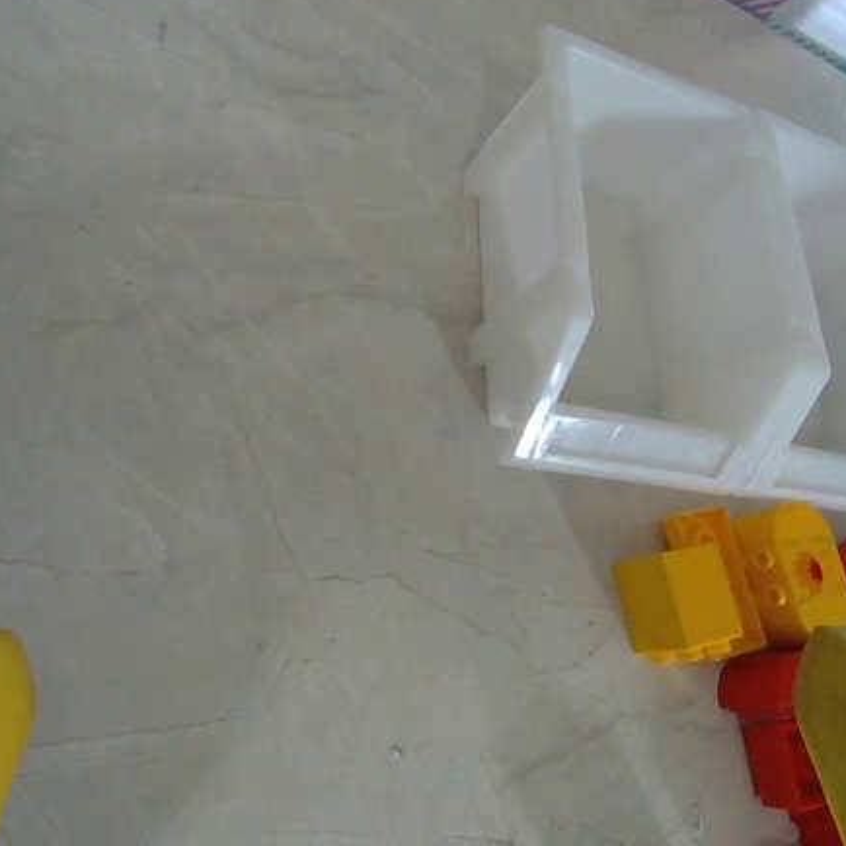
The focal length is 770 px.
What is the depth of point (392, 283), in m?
0.337
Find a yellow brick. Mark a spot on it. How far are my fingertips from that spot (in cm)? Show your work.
Where the fingertips would meet: at (412, 670), depth: about 9.3 cm
Yellow brick: at (675, 591), depth: about 30.4 cm
Forward = object depth - fingertip depth = 30.4 - 9.3 = 21.1 cm
Right of the fingertips: about 10.7 cm
Down from the fingertips: about 4.9 cm
Distance = sqrt(forward^2 + right^2 + down^2) = sqrt(21.1^2 + 10.7^2 + 4.9^2) = 24.2 cm
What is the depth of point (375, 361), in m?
0.318
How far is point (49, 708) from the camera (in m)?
0.226
